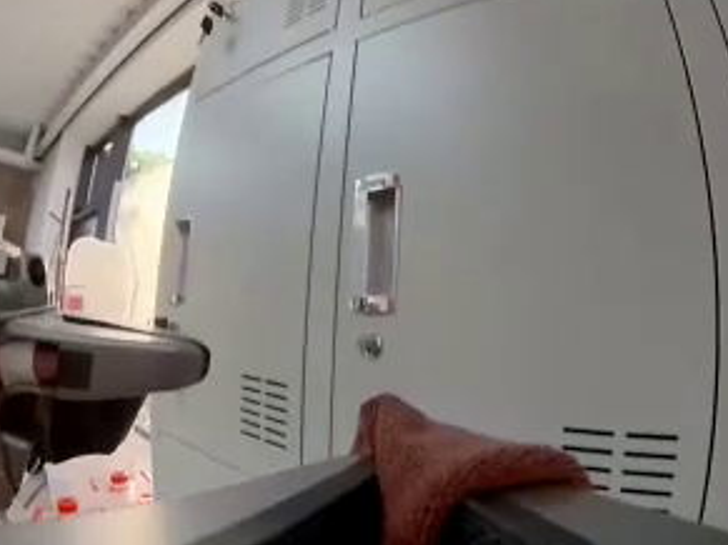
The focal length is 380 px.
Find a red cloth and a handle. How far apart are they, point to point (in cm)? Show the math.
Red cloth: at (431, 466), depth: about 8.5 cm
Handle: at (376, 218), depth: about 29.1 cm
Gap across the image: about 9.1 cm
Depth gap = 29.1 - 8.5 = 20.6 cm
Total distance = sqrt(gap across the image^2 + depth gap^2) = sqrt(9.1^2 + 20.6^2) = 22.5 cm
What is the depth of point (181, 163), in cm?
46.8
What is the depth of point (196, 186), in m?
0.436
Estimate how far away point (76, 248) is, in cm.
120.1
